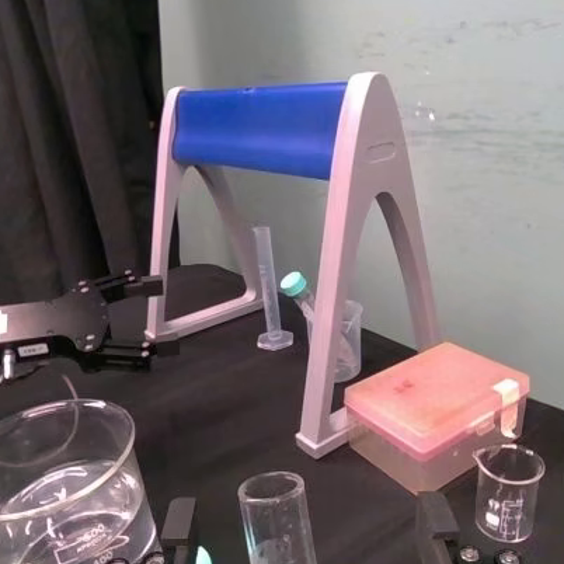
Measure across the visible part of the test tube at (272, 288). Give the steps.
True span ≈ 11.8 cm
Endpoints: (271, 242), (275, 349)
Span in pixels = √((275 − 271)² + (349 − 242)²) = 107 px
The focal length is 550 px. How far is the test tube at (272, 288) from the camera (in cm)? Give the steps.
Depth = focal length × true span ÷ span in pixels = 550 × 11.8 ÷ 107 = 60.7 cm
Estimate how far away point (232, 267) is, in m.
1.466
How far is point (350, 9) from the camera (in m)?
0.840
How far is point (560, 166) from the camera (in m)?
0.656
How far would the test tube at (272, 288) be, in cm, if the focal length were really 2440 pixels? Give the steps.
Depth = focal length × true span ÷ span in pixels = 2440 × 11.8 ÷ 107 = 269.1 cm
